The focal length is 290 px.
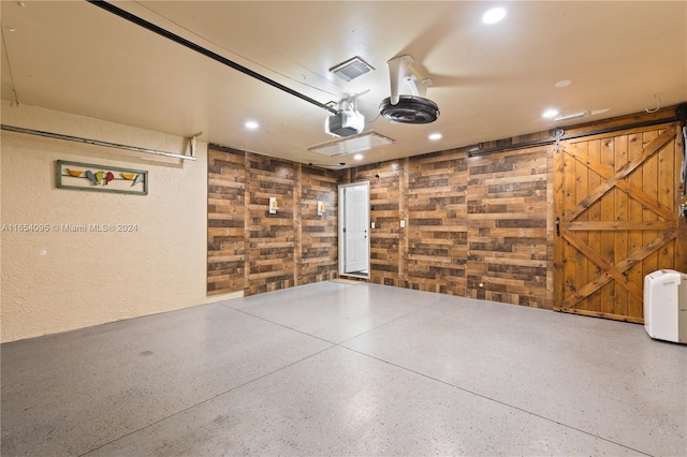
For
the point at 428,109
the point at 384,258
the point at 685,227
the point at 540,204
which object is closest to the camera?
the point at 428,109

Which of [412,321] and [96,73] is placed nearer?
[96,73]

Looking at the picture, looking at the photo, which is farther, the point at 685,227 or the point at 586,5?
the point at 685,227

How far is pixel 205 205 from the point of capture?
487cm

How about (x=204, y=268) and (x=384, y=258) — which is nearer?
(x=204, y=268)

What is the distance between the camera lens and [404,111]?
2.62 metres

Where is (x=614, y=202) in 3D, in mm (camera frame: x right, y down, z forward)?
(3603, -350, 3887)

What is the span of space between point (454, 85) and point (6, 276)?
5.24 meters

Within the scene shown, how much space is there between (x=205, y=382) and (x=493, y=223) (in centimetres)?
459

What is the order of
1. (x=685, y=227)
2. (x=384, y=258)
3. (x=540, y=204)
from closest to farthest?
1. (x=685, y=227)
2. (x=540, y=204)
3. (x=384, y=258)

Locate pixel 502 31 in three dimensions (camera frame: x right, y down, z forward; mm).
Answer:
(1166, -1441, 2139)

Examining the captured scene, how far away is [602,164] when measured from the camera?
396 centimetres

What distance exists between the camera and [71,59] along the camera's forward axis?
97.0 inches

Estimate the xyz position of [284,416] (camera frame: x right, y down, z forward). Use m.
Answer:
(-0.39, 1.25, 1.94)

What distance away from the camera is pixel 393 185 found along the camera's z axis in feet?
20.4

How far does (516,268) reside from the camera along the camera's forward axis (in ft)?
15.2

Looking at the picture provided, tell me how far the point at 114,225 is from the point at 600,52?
5.59m

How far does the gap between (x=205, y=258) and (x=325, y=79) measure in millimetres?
3520

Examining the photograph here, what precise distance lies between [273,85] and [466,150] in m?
3.71

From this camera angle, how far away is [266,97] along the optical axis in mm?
3193

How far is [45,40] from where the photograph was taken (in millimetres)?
2209

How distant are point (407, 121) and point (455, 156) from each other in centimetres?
286

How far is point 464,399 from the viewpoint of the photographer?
2.12 m
